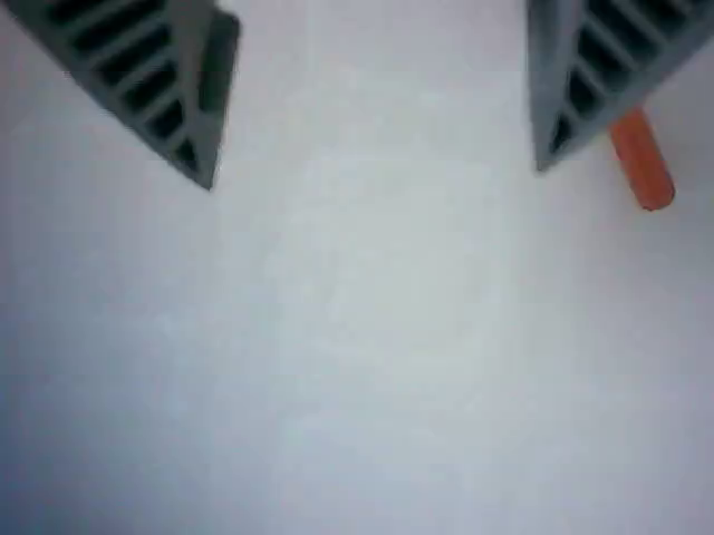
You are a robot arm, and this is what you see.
Question: Tell me the distance from the viewpoint to pixel (349, 54). In cm, please.
Answer: The depth is 28.5 cm.

Question: the depth at pixel (366, 85)? In cm, please.
Answer: Maybe 28.0 cm.

Question: Measure the straight-line distance from pixel (366, 85) to pixel (286, 29). In cm, please.
Answer: Looks like 5.6 cm.

